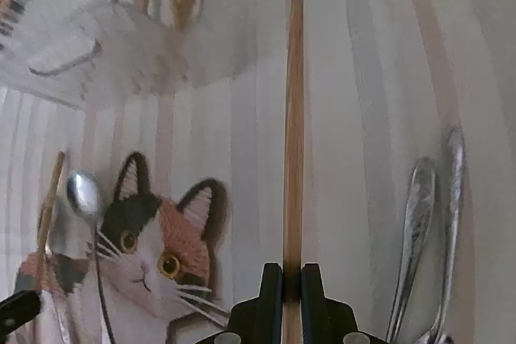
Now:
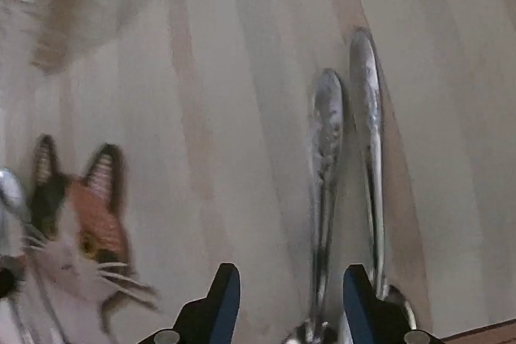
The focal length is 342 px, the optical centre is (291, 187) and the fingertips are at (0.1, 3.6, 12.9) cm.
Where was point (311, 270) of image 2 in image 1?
[391, 317]
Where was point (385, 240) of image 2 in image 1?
[449, 299]
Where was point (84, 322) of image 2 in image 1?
[147, 336]
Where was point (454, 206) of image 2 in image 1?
[502, 277]
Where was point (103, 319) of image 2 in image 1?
[170, 336]
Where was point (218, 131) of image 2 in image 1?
[323, 190]
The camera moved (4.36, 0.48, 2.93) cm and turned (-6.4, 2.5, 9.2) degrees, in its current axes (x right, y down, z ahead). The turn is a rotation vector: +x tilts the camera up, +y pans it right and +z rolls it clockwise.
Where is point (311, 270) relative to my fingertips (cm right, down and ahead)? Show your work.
Same point in image 1: (391, 317)
Lens distortion: too large to triangulate
Depth by eye ≈ 14.7 cm
Right of the camera = (x − centre x) × depth ÷ focal length = (311 − 291) × 14.7 ÷ 342 = 0.9 cm
Down from the camera = (y − centre y) × depth ÷ focal length = (270 − 187) × 14.7 ÷ 342 = 3.6 cm
From the fingertips = (right, down, depth) − fingertips = (0.9, 3.6, 14.7) − (0.1, 3.6, 12.9) = (0.8, 0.0, 1.8) cm
Between the fingers? no
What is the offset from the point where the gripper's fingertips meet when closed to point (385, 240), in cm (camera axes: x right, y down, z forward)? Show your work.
Same point in image 1: (449, 299)
Lens distortion: too large to triangulate
Depth by eye ≈ 13.9 cm
Right of the camera ≈ 4.0 cm
Down from the camera ≈ 2.2 cm
From the fingertips = (right, down, depth) − fingertips = (4.0, 2.2, 13.9) − (0.1, 3.6, 12.9) = (3.9, -1.4, 1.0) cm
Between the fingers? maybe
